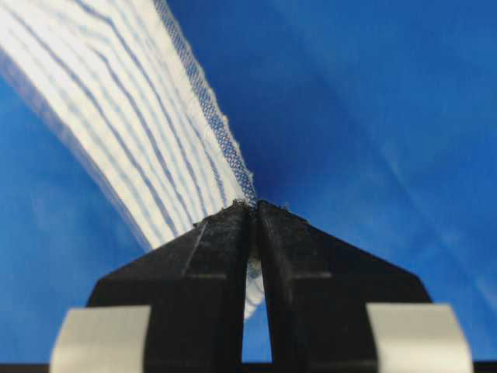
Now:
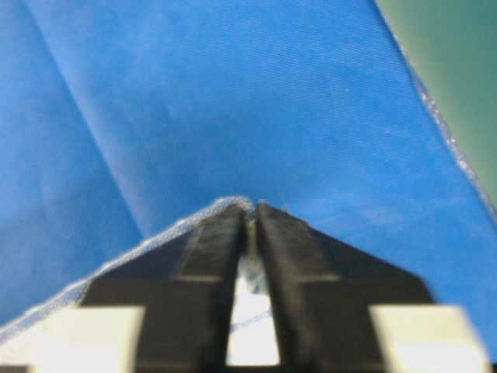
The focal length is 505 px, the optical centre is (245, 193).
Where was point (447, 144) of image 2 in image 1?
out of view
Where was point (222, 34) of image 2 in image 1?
out of view
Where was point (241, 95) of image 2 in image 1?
out of view
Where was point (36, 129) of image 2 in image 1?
out of view
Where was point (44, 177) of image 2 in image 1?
out of view
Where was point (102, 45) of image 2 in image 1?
out of view
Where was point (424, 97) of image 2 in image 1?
out of view
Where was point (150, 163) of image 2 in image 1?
out of view
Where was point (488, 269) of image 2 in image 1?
out of view
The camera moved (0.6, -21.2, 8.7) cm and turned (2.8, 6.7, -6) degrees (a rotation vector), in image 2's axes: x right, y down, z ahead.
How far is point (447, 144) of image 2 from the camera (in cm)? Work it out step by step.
Same point in image 1: out of view, so can't triangulate
Depth by eye ≈ 26.8 cm
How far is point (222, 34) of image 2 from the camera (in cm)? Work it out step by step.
Same point in image 1: out of view, so can't triangulate
Depth by eye ≈ 26.8 cm
